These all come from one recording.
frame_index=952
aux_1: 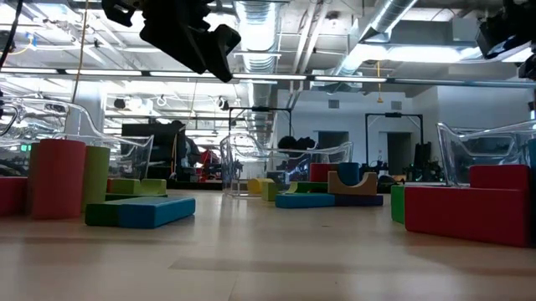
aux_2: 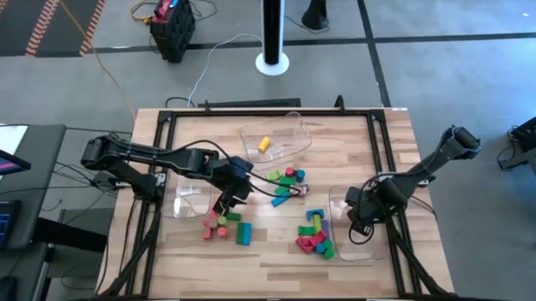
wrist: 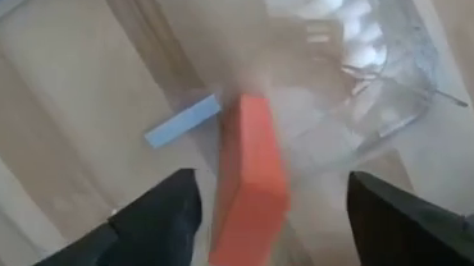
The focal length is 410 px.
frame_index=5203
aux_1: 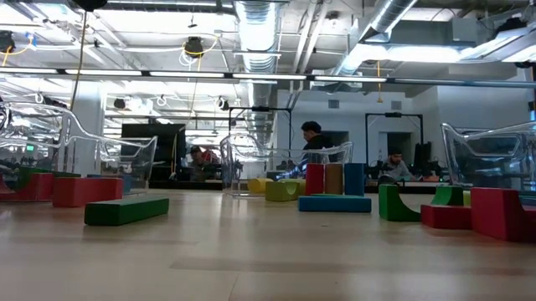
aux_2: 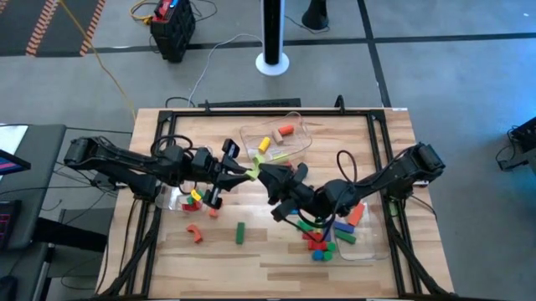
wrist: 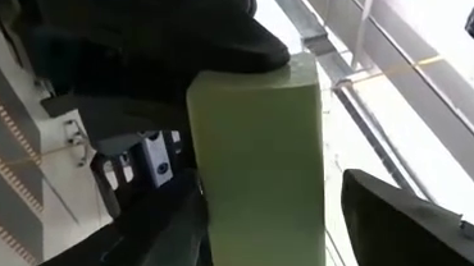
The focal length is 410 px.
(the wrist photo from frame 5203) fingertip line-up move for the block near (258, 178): 0.006 m left and 0.007 m up
